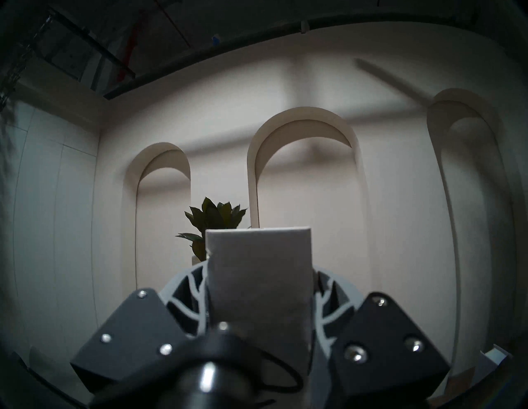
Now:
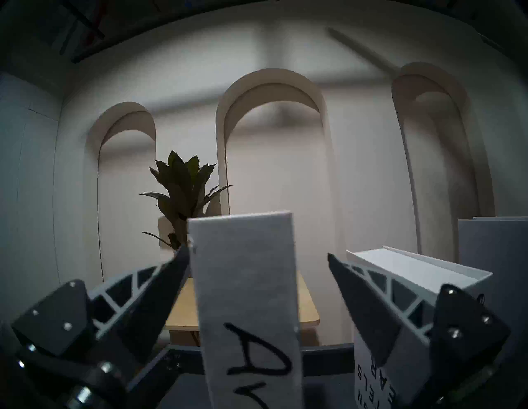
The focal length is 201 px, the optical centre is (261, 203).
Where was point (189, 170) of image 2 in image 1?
[222, 215]
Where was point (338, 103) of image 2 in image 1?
[371, 138]
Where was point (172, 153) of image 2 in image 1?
[206, 199]
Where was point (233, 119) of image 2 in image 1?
[264, 157]
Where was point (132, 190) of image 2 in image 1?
[168, 226]
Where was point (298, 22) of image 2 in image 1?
[325, 55]
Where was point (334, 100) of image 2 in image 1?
[366, 136]
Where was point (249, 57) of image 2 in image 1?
[278, 96]
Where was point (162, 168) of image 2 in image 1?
[196, 213]
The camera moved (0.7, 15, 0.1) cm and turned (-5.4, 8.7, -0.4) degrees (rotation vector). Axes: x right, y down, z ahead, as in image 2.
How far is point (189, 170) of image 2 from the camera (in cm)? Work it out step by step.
Same point in image 1: (222, 215)
Lens distortion: small
With the camera's turn undone = (222, 215) rotated by (5.4, -8.7, 0.4) degrees = (189, 196)
Shift in y = 196 − 170 = 26 px
Pixels from centre = 196 − 203 = -7 px
Depth = (focal length × move down − pixels from centre × move ahead) / shift = (201 × 15 − (-7) × 0.1) / 26 = (3015 − (-0.7)) / 26 = 3015.7 / 26 = 116.0 cm
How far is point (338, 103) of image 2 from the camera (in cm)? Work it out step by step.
Same point in image 1: (371, 138)
Lens distortion: too large to triangulate
Estimated depth ≈ 133.6 cm
